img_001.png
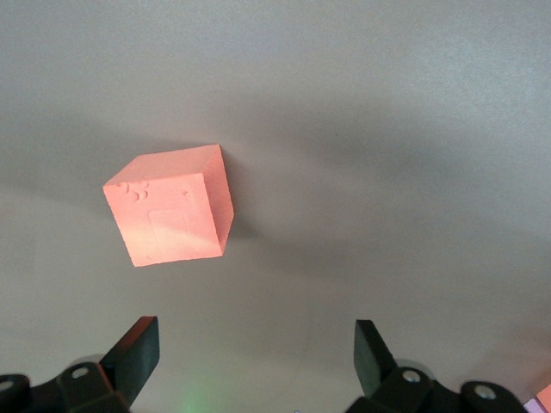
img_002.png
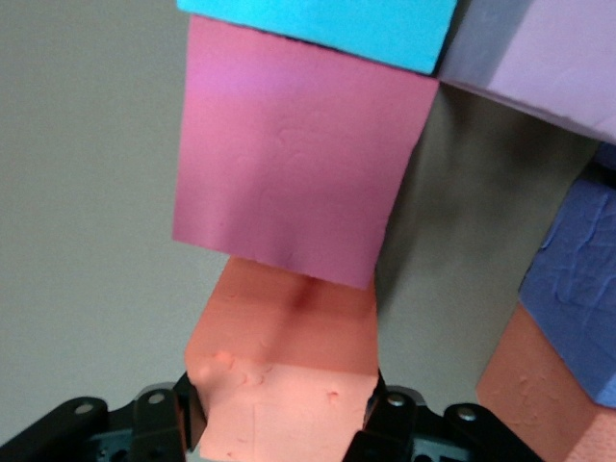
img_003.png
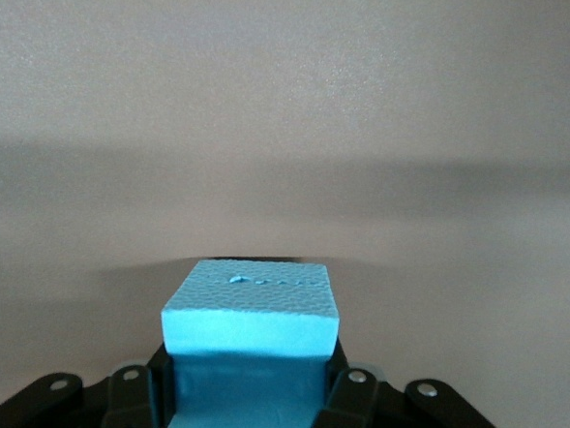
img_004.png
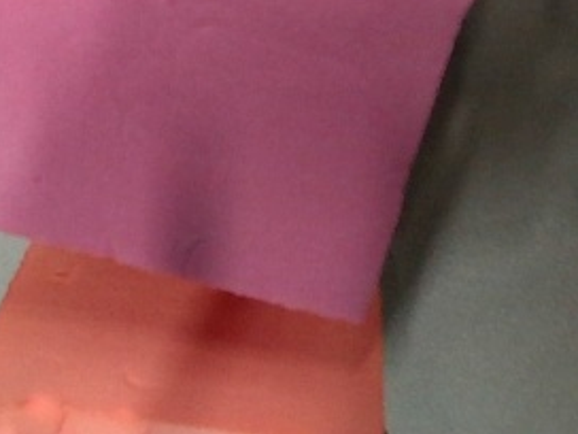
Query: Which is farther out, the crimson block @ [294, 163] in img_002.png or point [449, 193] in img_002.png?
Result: point [449, 193] in img_002.png
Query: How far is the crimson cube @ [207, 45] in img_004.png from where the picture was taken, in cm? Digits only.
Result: 9.2
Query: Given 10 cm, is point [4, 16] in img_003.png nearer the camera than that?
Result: No
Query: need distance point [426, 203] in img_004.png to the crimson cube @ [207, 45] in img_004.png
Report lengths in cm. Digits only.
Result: 8.4
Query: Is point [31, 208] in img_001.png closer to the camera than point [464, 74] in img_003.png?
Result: No
